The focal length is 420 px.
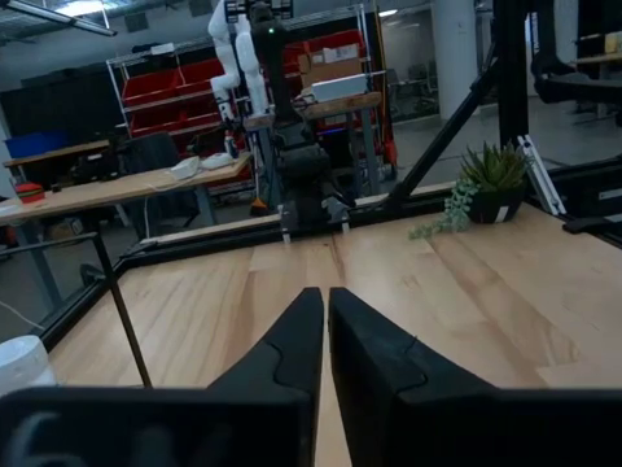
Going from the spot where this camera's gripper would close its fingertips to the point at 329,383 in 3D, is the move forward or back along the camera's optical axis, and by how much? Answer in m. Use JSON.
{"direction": "forward", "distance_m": 0.272}

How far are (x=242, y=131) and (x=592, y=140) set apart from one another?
3.373 metres

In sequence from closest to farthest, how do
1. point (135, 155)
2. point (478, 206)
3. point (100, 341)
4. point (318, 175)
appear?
point (100, 341)
point (478, 206)
point (318, 175)
point (135, 155)

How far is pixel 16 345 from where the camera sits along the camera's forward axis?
0.880 feet

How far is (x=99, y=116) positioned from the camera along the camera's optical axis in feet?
14.651

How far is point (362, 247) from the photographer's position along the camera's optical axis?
675 mm

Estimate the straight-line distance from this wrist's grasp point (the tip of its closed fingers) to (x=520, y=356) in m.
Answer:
0.328

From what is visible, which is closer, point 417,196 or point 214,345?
point 214,345

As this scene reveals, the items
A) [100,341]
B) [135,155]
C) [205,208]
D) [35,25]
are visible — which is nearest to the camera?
[100,341]

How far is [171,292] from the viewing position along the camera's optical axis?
639 millimetres

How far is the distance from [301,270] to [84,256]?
3697mm

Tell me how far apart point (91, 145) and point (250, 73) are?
105.11 inches

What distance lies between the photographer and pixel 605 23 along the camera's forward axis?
4.729 metres

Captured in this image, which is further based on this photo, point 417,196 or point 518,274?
point 417,196

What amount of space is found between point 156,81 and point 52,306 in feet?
8.635

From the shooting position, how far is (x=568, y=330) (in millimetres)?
395

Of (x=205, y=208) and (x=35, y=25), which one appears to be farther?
(x=35, y=25)

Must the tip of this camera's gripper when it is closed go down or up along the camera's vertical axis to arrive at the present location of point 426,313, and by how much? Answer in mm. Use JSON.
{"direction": "down", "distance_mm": 67}

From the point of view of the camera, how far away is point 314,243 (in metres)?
0.734

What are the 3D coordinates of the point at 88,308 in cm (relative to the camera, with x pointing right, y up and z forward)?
(-34.5, -11.6, 63.3)

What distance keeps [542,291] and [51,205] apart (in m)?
2.433

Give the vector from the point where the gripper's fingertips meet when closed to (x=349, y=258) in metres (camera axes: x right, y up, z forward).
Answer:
(0.052, -0.018, 0.529)

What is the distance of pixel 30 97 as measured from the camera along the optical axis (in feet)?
14.270

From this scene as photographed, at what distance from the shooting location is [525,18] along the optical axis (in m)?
0.663

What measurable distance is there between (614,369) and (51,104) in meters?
5.281

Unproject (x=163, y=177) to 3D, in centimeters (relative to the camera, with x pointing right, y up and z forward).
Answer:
(-86.1, 32.9, 241.9)

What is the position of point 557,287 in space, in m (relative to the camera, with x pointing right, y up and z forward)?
(0.268, -0.059, 0.464)
